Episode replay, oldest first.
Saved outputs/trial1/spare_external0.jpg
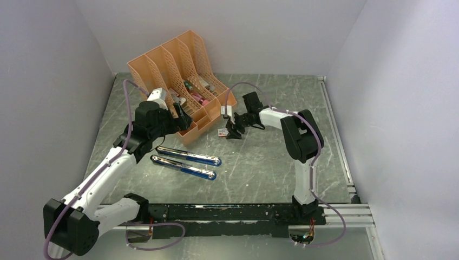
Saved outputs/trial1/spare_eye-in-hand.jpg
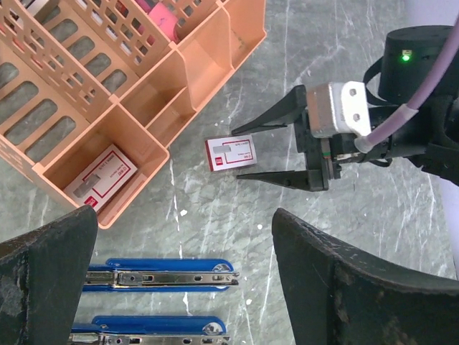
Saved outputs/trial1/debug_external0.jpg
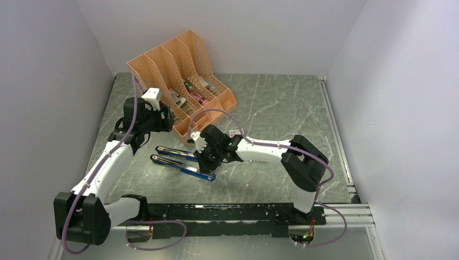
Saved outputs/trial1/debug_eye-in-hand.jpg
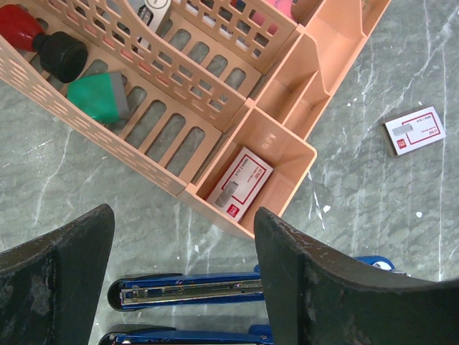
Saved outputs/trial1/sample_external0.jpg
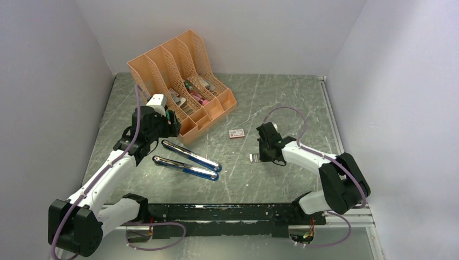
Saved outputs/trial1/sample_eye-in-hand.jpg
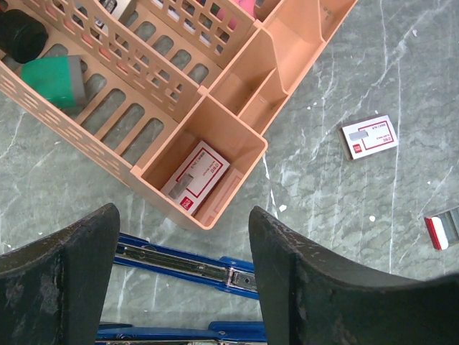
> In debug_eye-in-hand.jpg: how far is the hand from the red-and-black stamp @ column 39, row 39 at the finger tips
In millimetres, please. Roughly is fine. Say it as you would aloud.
Two hundred twenty-six millimetres.
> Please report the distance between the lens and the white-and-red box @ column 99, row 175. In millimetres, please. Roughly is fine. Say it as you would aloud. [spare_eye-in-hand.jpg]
Three hundred seven millimetres.
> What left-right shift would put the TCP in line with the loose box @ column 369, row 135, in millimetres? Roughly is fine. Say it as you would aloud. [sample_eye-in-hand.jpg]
Two hundred five millimetres to the right.
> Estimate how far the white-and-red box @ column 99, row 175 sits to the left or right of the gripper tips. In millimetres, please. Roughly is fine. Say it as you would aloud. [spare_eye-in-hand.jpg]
Ninety millimetres to the left.
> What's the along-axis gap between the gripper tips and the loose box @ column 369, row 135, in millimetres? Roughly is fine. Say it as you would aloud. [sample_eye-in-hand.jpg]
One hundred eighty millimetres.
